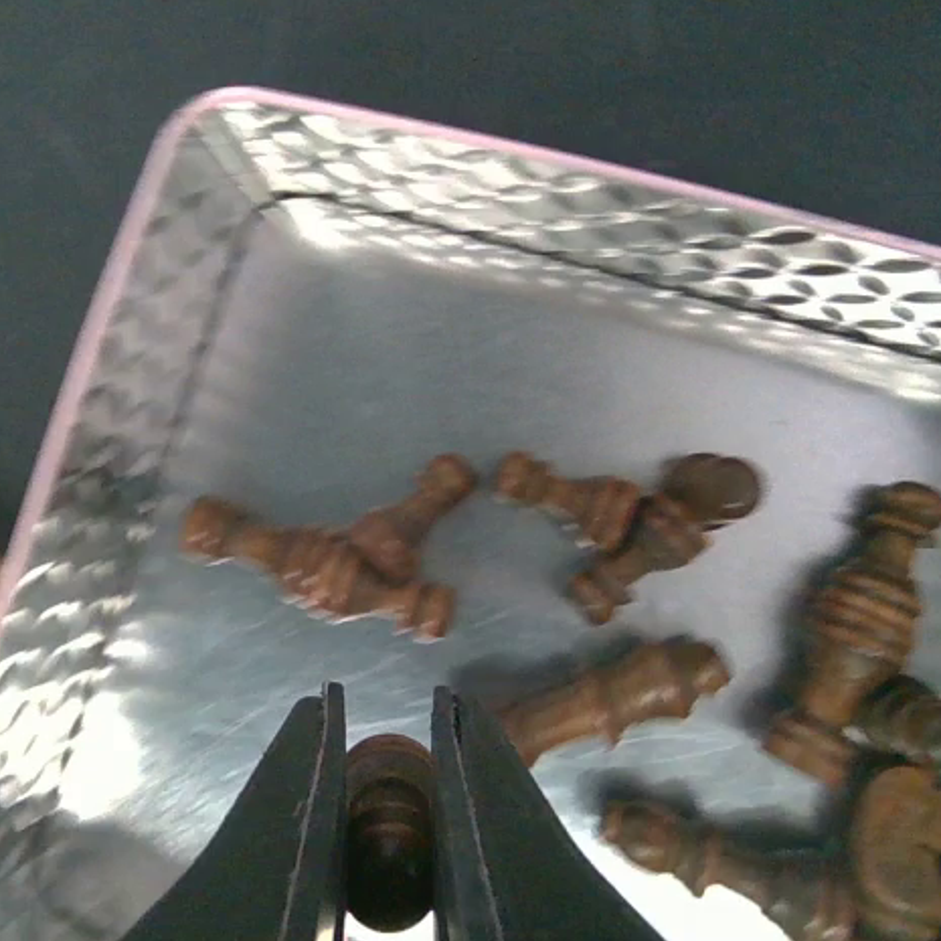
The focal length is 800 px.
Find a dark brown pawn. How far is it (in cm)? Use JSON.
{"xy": [707, 490], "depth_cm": 13.9}
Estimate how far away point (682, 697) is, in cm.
14.4
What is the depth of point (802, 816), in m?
0.15
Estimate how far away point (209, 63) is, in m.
0.19
